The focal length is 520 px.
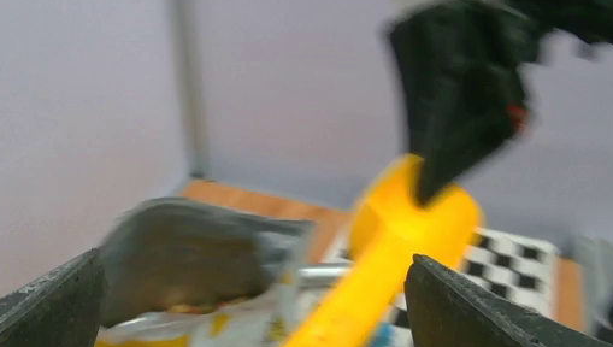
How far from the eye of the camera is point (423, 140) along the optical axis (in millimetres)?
325

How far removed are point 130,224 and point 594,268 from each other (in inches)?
28.72

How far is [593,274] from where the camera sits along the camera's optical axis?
83.1 centimetres

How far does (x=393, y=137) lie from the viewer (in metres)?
0.94

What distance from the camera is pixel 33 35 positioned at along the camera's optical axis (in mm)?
662

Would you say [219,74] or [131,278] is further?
[219,74]

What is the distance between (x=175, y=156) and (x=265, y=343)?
66.7cm

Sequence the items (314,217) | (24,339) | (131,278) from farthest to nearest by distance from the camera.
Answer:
1. (314,217)
2. (131,278)
3. (24,339)

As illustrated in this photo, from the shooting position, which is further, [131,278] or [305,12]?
[305,12]

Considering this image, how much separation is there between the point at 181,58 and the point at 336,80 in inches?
11.78

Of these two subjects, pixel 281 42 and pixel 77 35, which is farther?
pixel 281 42

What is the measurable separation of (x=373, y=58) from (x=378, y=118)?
0.349 feet

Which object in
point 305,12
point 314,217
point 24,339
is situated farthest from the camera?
point 314,217

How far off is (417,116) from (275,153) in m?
0.71

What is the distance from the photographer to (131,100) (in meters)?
0.88

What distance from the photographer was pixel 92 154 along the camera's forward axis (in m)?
0.81

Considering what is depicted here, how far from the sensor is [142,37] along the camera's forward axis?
88.1cm

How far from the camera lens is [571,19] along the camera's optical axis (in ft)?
1.24

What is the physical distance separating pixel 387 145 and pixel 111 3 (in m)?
0.52

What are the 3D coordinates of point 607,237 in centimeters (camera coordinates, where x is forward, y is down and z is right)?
(90.1, 10.8, 49.6)

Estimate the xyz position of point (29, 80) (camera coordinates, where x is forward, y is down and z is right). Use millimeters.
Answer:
(665, -124, -368)

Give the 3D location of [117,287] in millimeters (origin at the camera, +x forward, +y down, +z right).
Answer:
(458, 104, -174)

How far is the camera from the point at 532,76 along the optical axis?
0.81 metres
